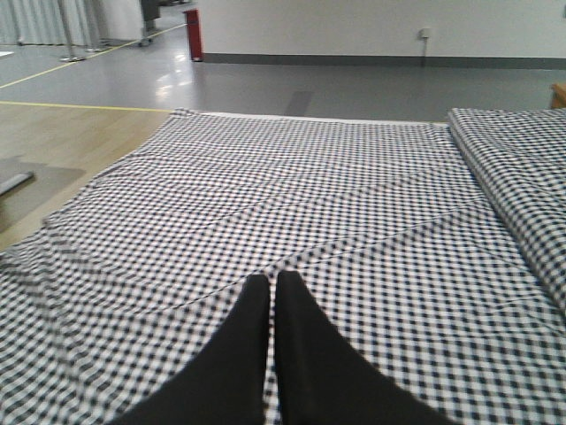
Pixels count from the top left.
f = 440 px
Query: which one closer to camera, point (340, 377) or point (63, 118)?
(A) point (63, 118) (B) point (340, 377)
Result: (B)
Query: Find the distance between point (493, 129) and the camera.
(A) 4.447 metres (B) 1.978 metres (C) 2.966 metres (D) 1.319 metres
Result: (D)
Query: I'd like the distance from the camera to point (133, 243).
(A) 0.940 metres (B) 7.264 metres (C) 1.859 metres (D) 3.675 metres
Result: (A)
